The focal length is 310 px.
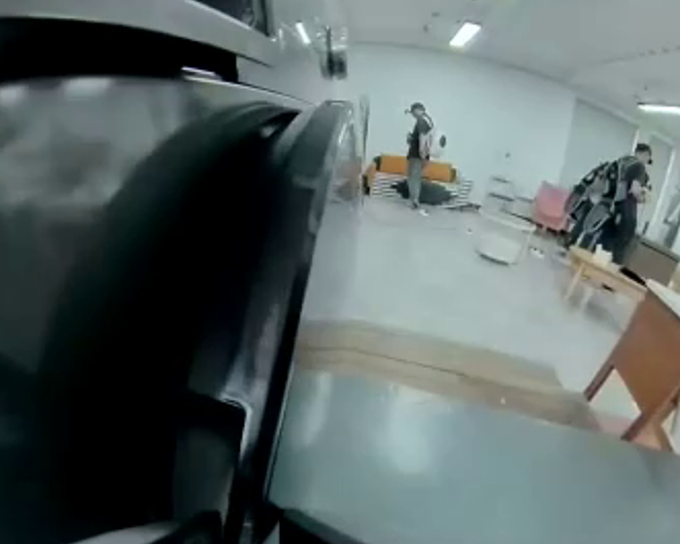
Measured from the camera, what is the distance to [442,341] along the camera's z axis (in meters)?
1.615

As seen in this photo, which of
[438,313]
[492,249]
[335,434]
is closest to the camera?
[335,434]

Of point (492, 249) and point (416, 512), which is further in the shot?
point (492, 249)

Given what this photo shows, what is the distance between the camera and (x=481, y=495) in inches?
25.96

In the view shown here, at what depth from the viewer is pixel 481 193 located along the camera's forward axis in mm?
5924

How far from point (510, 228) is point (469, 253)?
49.4 cm

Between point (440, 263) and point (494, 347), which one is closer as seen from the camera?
point (494, 347)

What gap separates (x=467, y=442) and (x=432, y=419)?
12.2 cm

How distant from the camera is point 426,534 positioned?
21.50 inches

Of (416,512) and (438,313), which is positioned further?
(438,313)

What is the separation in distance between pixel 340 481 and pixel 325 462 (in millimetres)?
61

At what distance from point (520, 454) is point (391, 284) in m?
1.678

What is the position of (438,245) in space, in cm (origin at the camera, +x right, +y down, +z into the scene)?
(107.5, -30.8, 360.1)

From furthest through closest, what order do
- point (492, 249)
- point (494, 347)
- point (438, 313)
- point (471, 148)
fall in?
point (471, 148)
point (492, 249)
point (438, 313)
point (494, 347)

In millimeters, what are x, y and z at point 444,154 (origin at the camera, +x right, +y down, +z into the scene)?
(1889, -2099, 5824)

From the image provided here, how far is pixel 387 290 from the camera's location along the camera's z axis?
7.622 ft

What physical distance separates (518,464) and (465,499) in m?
0.241

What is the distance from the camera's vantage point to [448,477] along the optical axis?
27.66 inches

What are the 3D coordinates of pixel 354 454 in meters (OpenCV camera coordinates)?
(0.060, 0.462, 0.725)

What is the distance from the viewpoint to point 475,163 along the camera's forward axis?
5.786 m

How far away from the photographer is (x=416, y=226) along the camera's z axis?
421.5 centimetres

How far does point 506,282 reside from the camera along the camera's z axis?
2927 millimetres

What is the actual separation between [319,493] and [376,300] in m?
1.601
